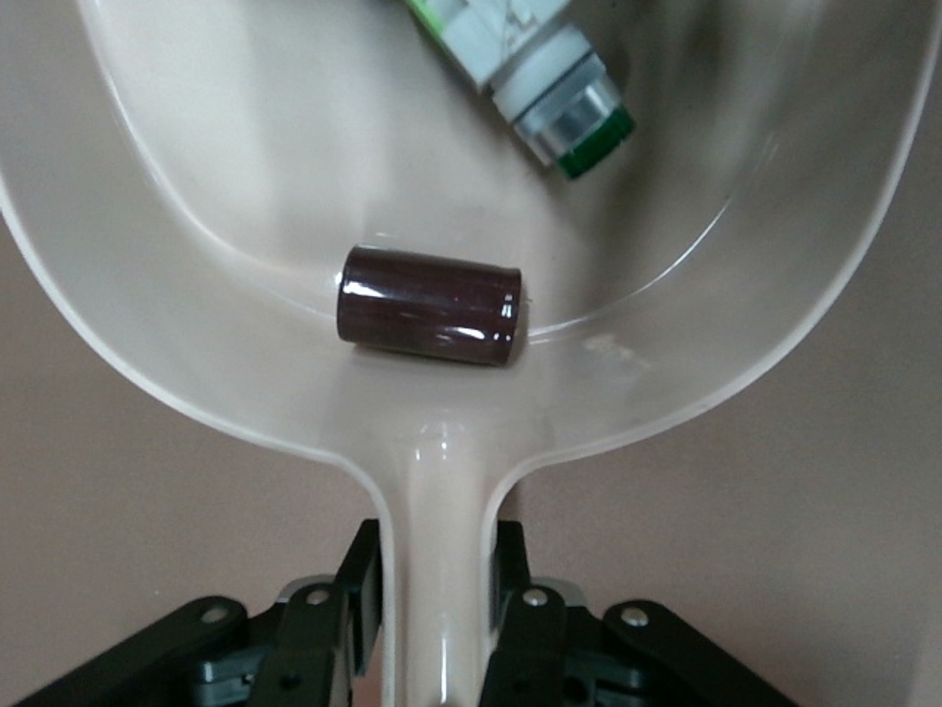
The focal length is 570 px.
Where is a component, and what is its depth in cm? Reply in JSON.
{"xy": [536, 74], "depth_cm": 15.5}
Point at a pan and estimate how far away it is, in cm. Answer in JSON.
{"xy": [221, 176], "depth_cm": 17.1}
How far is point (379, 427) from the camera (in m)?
0.149
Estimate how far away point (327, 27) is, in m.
0.159
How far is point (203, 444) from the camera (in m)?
0.207
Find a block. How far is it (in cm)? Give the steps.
Location: (429, 304)
Endpoints: (337, 293), (518, 320)
Apparent size = sqrt((518 - 337)^2 + (320 - 293)^2) = 183 px
Real size: about 5.2 cm
Depth = focal length * real size / apparent size = 570 * 5.2 / 183 = 16.2 cm
